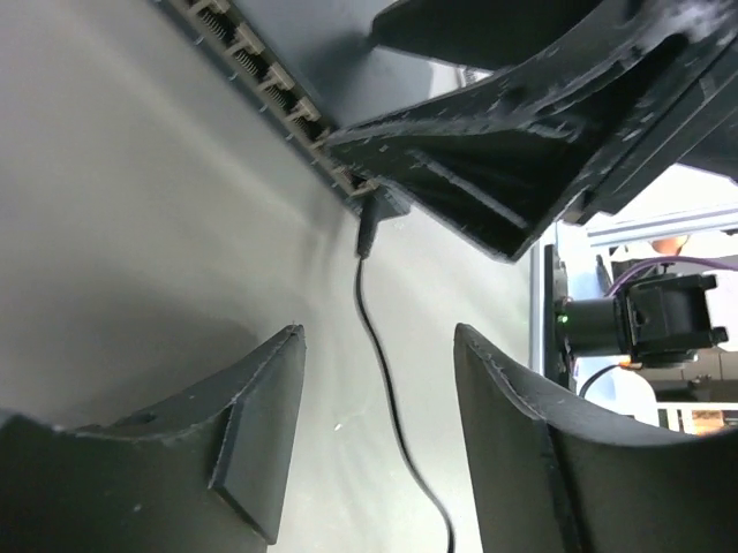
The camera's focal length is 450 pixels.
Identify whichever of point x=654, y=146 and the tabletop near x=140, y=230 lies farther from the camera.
tabletop near x=140, y=230

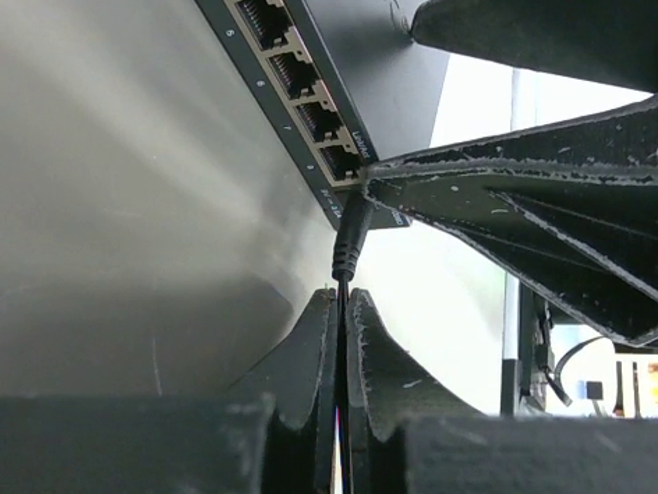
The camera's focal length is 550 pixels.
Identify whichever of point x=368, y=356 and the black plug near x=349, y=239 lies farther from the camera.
black plug near x=349, y=239

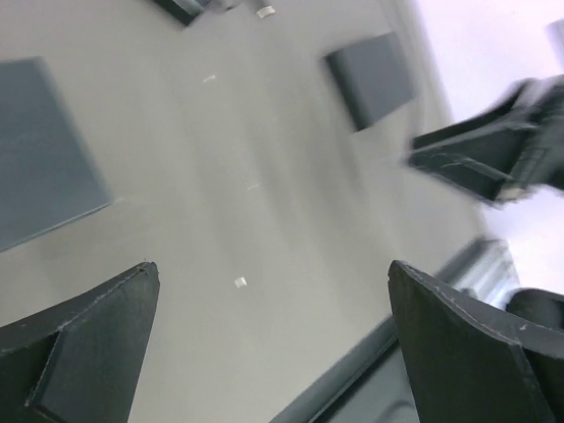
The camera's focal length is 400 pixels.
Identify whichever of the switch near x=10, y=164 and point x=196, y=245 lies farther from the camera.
point x=196, y=245

